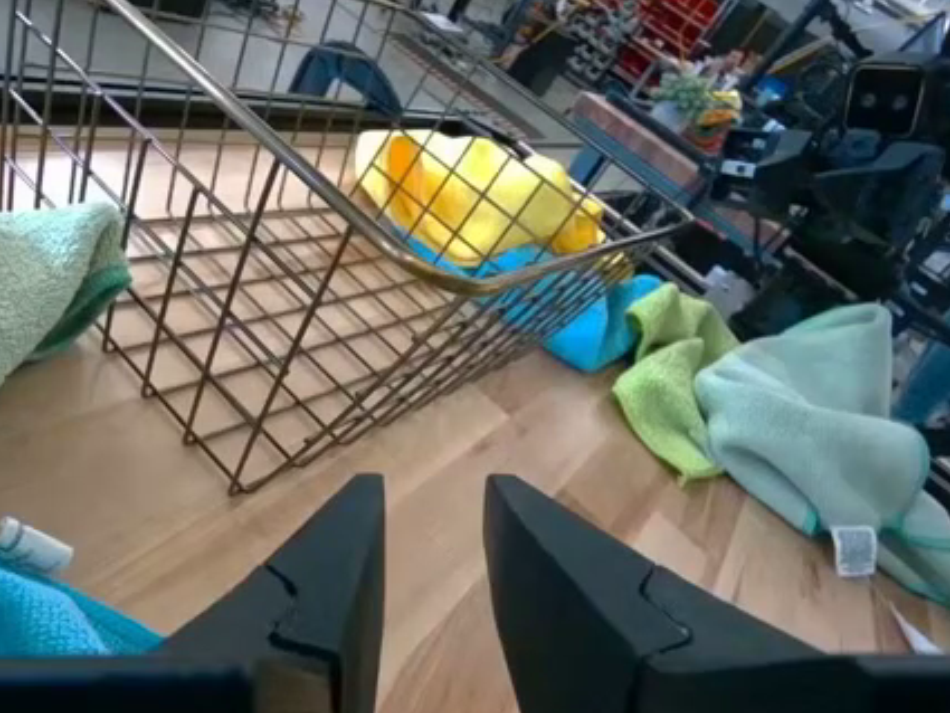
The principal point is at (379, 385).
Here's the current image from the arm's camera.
Query: To reach the small white label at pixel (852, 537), what x, y, z offset in centimetres should be added to the fingertip position? Axes are the camera's: x forward, y left, z up.
Result: (33.2, -28.2, -7.6)
